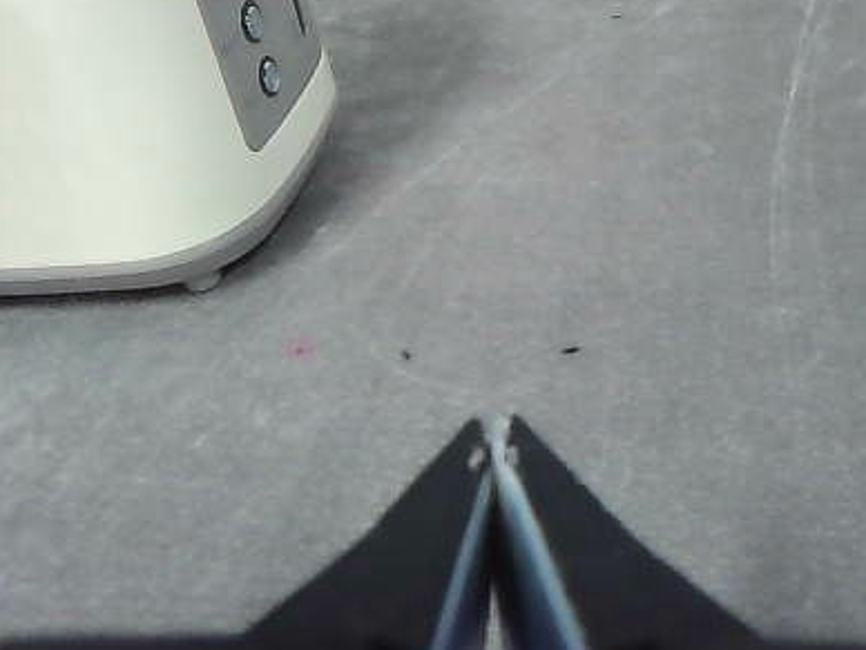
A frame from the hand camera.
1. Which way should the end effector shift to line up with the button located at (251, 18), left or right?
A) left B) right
A
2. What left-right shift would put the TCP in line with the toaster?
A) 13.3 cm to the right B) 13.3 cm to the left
B
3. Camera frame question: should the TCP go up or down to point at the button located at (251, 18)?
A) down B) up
B
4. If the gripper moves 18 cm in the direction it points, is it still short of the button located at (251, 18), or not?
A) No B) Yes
B
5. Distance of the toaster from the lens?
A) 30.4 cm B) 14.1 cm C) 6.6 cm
A
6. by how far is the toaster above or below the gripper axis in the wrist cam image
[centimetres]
1.0 cm up
